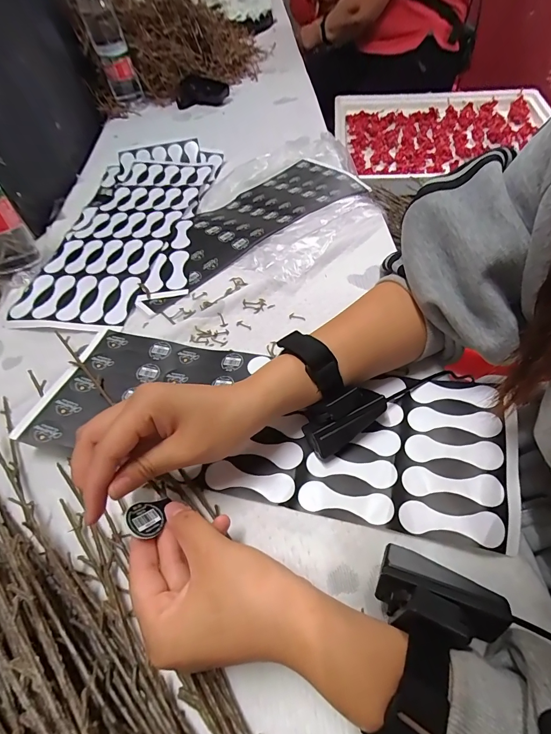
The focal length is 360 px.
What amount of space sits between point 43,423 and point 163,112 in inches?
33.06

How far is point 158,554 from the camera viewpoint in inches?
8.93

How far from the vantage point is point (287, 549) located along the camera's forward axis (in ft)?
0.827

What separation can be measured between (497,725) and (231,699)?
5.77 inches

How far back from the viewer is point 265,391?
0.266 metres

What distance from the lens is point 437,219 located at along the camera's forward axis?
27.7 centimetres

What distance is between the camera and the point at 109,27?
2.747 feet

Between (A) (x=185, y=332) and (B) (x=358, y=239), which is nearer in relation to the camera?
(A) (x=185, y=332)

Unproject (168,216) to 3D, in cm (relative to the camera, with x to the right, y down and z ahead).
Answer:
(-15.0, -21.3, 56.0)

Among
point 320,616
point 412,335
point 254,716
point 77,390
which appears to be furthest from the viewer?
point 77,390

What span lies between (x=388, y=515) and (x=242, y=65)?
44.22 inches

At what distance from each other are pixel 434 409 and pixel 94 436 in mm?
269

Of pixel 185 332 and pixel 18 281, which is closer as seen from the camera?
pixel 185 332

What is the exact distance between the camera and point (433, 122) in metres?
1.051

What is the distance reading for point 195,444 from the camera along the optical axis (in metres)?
0.242

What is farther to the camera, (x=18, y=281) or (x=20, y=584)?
(x=18, y=281)

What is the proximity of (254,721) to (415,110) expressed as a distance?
1362mm

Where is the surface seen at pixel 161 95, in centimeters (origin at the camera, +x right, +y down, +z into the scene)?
(-25.0, -60.4, 90.4)

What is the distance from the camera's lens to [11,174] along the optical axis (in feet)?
1.868

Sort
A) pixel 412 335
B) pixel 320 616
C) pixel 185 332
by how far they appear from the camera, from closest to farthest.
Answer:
pixel 320 616 < pixel 412 335 < pixel 185 332

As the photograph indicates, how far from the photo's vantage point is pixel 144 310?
0.438 metres

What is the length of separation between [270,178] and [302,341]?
0.440 m

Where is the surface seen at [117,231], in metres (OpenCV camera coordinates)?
(-0.215, -0.183, 0.543)
